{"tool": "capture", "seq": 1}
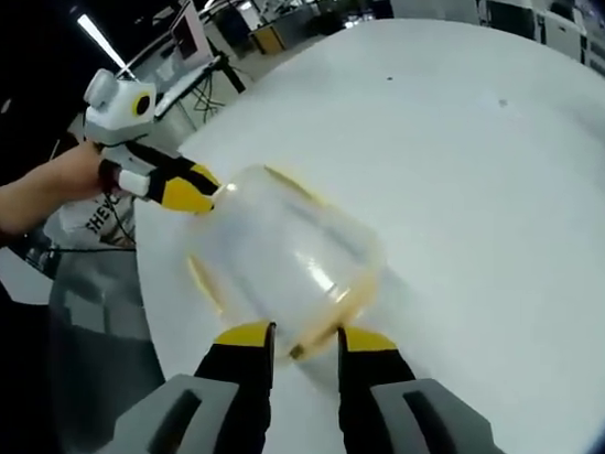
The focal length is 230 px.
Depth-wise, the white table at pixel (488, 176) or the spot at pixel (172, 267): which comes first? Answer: white table at pixel (488, 176)
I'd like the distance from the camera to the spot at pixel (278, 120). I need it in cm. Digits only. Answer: 42.0
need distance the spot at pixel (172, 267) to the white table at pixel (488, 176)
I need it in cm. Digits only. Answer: 44.4
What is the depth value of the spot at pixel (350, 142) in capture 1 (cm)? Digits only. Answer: 29.6
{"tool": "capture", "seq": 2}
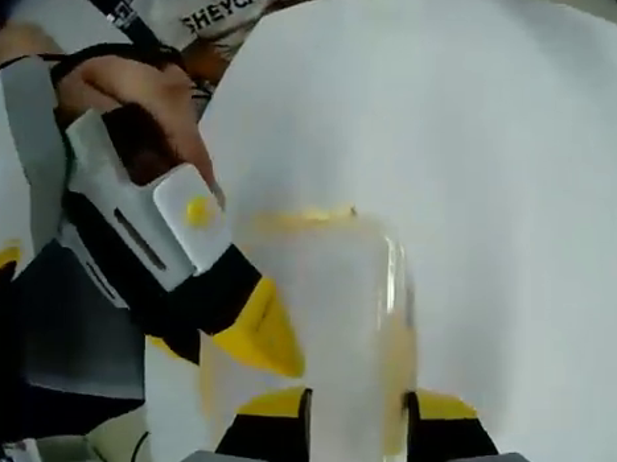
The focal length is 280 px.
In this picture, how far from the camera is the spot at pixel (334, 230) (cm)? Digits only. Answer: 22.4
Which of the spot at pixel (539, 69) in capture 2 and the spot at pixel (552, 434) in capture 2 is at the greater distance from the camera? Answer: spot at pixel (539, 69) in capture 2
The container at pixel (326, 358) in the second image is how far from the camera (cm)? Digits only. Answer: 19.1
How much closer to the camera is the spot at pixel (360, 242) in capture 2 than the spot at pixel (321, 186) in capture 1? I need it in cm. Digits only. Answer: 6.5
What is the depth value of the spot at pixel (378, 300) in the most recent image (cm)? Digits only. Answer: 19.1
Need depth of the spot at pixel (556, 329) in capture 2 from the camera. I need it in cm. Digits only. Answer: 12.9
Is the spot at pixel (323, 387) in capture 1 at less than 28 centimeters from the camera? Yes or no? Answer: yes
